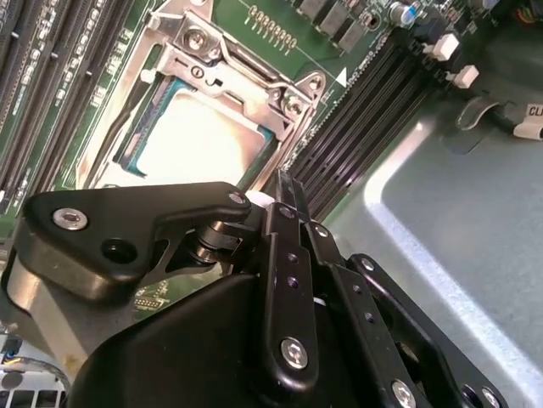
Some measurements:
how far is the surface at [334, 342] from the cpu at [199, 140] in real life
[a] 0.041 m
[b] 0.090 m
b
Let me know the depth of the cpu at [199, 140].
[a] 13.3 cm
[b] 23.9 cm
a
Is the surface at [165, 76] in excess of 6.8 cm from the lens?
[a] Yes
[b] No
a
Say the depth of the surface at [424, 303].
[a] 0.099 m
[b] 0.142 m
b
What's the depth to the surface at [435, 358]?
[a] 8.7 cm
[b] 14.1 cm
a
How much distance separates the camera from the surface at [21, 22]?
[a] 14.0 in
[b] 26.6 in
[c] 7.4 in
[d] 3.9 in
d
